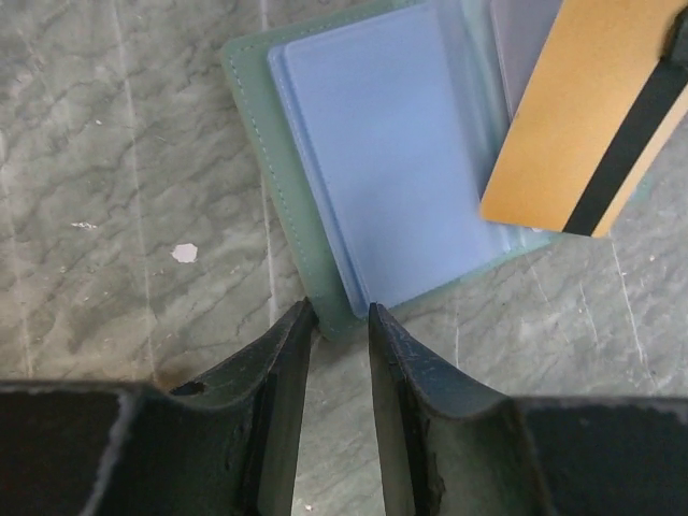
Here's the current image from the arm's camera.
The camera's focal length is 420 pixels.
point (x=520, y=299) camera depth: 18.1 cm
depth separation point (x=75, y=450) to point (x=343, y=294): 12.0 cm
point (x=321, y=391) depth from viewpoint: 16.1 cm
Euclidean point (x=75, y=450)–point (x=385, y=166): 12.4 cm
sensor-to-point (x=205, y=314) distance: 14.3 cm
viewer distance to point (x=385, y=166): 14.2 cm
